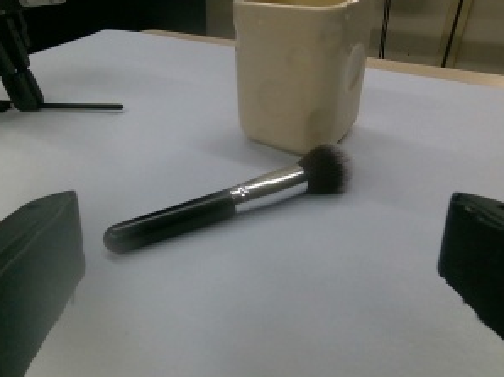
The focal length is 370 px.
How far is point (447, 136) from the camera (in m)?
0.295
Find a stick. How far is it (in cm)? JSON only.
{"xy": [78, 105], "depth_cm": 38.6}
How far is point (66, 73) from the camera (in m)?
0.488
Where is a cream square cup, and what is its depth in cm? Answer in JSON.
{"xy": [301, 66], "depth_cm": 23.9}
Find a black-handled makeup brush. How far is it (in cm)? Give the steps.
Location: (224, 205)
Edge pixels: (106, 232), (345, 164)
Apparent span = √((345 − 106)² + (232 − 164)²) = 248 px
Real span ≈ 15.3 cm
Distance = focal length × real span / apparent span = 370 × 15.3 / 248 = 22.8 cm
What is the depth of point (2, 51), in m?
0.353
